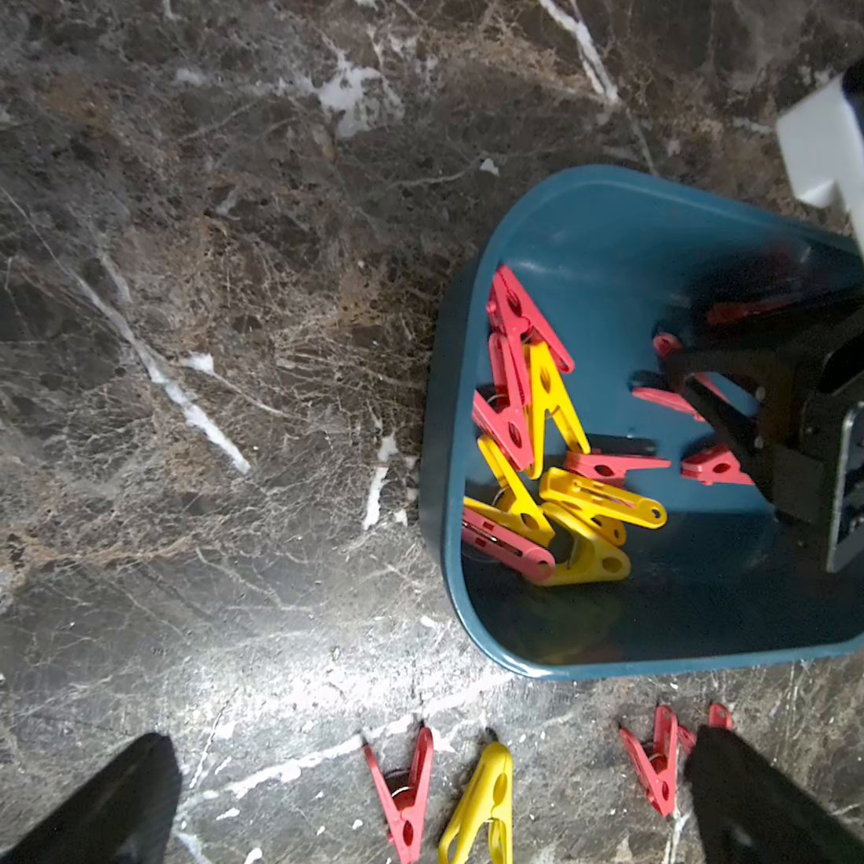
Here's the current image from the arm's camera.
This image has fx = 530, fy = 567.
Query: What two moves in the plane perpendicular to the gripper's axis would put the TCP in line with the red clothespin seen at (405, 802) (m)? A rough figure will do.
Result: The gripper should go 0.01m left and 0.15m down.
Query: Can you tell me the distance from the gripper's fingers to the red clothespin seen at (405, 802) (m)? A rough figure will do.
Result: About 0.17m straight-line.
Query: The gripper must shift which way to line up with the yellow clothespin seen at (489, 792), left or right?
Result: Right for the yellow clothespin seen at (489, 792).
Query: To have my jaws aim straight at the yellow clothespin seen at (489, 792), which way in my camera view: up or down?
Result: Down in the wrist-cam view.
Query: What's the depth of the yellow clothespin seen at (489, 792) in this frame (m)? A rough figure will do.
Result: About 0.25m.
